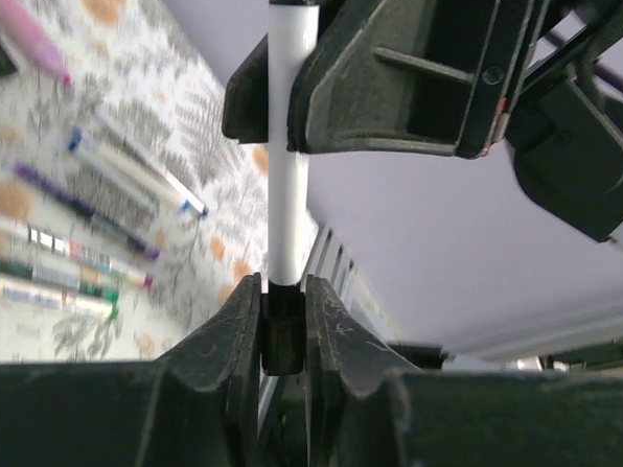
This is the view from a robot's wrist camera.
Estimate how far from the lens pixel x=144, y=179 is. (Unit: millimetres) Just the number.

360

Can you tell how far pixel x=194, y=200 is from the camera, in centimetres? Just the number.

41.4

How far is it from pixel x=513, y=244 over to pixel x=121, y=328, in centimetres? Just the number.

51.1

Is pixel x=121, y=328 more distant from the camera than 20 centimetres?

yes

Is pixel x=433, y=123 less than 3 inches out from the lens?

no

